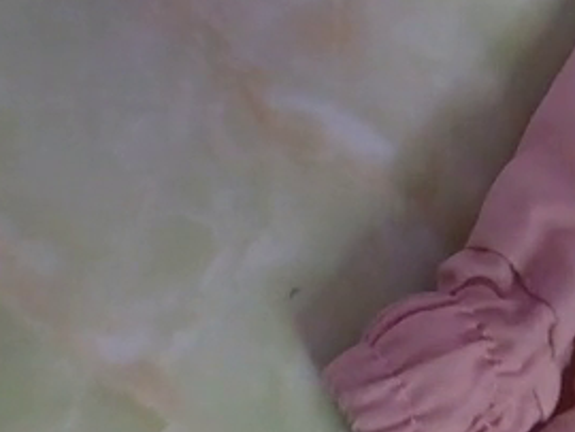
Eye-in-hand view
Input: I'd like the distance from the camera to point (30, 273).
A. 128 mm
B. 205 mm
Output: A
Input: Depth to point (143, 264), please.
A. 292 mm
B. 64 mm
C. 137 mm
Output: C
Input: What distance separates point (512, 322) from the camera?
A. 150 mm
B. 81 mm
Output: A
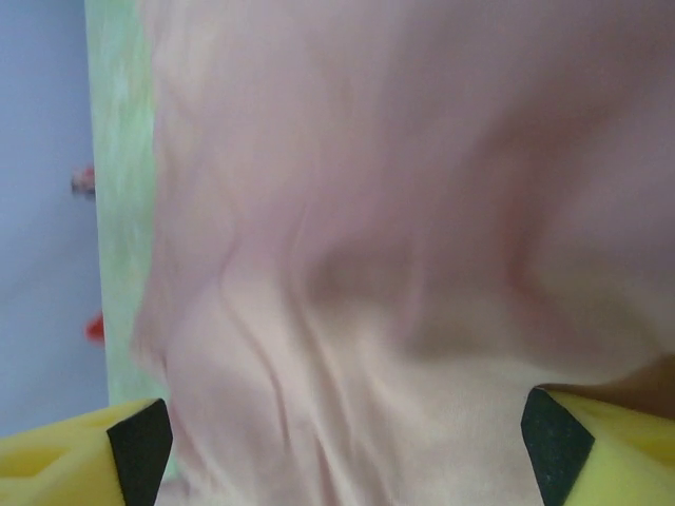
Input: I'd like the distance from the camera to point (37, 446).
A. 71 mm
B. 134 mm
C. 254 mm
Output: A
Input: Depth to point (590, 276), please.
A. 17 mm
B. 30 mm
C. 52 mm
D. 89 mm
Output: D
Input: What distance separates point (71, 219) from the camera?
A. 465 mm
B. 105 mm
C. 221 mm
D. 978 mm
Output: A
